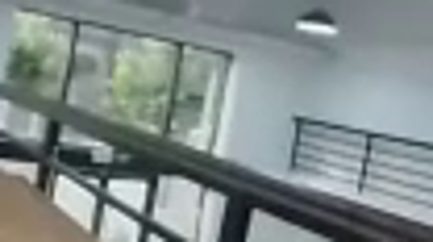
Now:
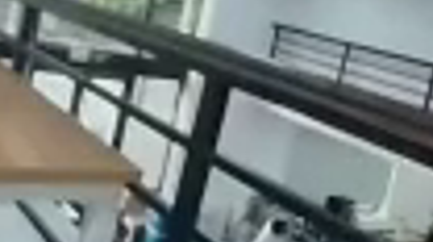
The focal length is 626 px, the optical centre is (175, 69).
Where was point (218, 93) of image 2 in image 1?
[240, 213]
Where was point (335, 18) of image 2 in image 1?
[355, 108]
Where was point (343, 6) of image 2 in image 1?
[363, 95]
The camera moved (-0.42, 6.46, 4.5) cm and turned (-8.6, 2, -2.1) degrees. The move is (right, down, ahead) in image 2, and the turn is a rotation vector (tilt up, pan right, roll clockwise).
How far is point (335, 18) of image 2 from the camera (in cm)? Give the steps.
Match in image 1: (355, 108)
Lens distortion: small
Corrected for the turn = (355, 108) rotated by (8.6, -2, 2.1) degrees = (332, 20)
Parallax in x = 332 - 335 = -3 px, too small to triangulate
Estimated depth ~ 784.6 cm
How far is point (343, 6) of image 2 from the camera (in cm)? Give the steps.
Match in image 1: (363, 95)
Lens distortion: small
Corrected for the turn = (363, 95) rotated by (8.6, -2, 2.1) degrees = (341, 7)
Parallax in x = 341 - 343 = -2 px, too small to triangulate
Estimated depth ~ 777.5 cm
